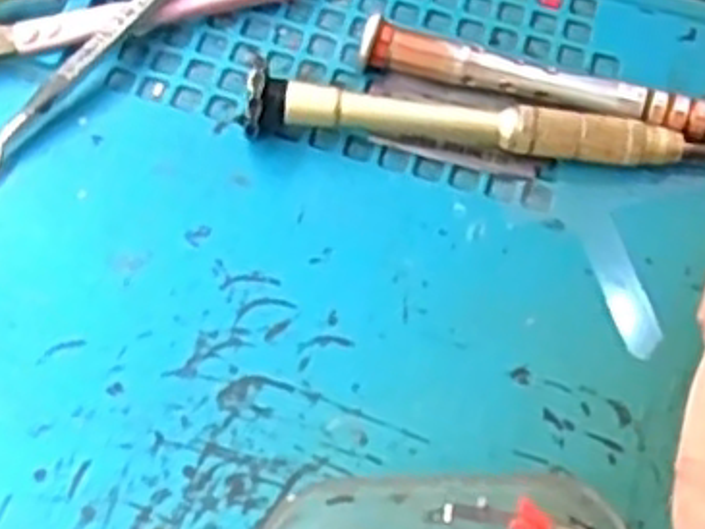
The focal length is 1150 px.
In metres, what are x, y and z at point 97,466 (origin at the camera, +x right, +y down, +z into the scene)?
(-0.047, 0.038, 0.214)

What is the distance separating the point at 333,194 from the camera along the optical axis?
245 millimetres

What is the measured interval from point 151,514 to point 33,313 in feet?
0.16

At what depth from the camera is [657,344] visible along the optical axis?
0.767ft

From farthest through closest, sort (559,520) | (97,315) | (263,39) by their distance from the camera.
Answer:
(263,39) → (97,315) → (559,520)

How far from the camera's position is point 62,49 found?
0.25 meters

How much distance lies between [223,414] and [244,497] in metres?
0.02

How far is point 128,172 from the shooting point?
0.24 m

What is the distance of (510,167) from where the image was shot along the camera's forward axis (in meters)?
0.25

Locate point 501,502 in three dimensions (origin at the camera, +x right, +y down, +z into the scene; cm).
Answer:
(2.6, 4.2, 20.7)

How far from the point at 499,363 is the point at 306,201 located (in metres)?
0.05

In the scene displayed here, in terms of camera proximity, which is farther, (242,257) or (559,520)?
(242,257)

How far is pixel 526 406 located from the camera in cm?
22.7

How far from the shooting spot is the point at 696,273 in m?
0.24

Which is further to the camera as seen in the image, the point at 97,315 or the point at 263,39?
the point at 263,39

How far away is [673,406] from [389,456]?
0.06m

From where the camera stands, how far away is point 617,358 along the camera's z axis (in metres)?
0.23

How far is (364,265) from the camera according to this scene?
237 mm

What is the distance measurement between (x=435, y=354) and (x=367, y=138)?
2.02 inches

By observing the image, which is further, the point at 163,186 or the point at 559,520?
the point at 163,186

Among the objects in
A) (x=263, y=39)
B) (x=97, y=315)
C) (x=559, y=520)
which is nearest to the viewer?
(x=559, y=520)

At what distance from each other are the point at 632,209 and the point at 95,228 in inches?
4.47

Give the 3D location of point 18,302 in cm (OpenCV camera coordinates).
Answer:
(-6.7, 0.8, 22.8)
